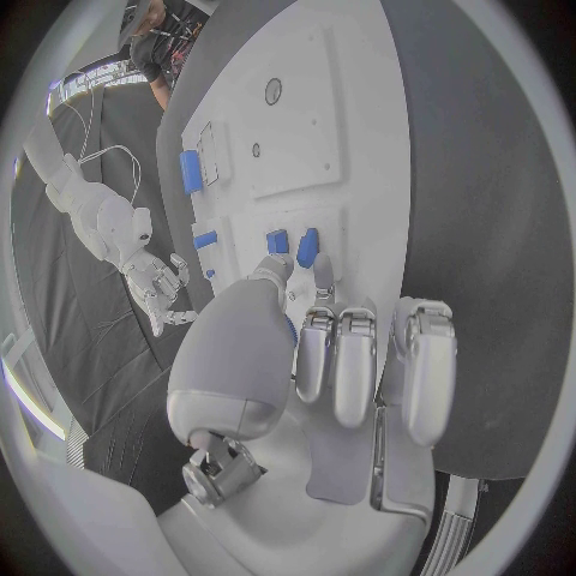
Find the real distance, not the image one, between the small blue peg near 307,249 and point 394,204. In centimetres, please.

7.3 cm

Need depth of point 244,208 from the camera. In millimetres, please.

203 mm

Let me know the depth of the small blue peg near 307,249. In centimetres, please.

13.1 cm

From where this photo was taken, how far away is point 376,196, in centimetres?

10.4 cm

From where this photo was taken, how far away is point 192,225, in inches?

12.2 in

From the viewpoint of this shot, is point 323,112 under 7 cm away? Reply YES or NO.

NO

